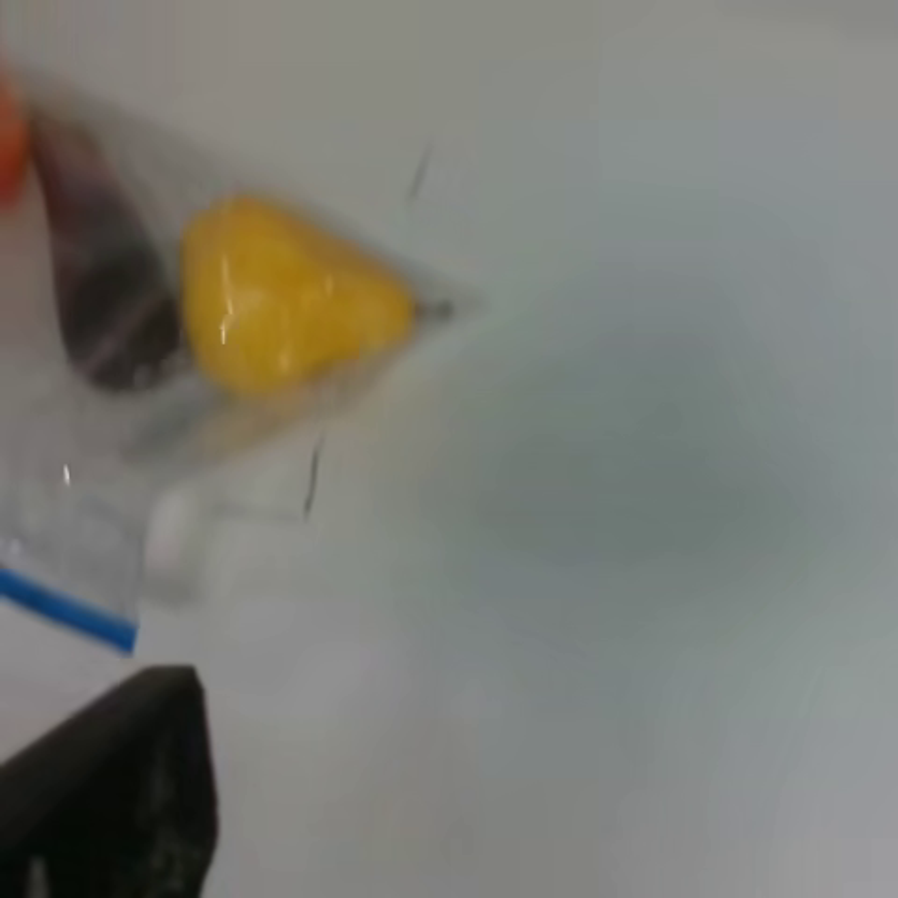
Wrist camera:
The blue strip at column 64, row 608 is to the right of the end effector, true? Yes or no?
No.
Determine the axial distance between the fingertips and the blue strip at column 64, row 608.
Approx. 26.9cm.
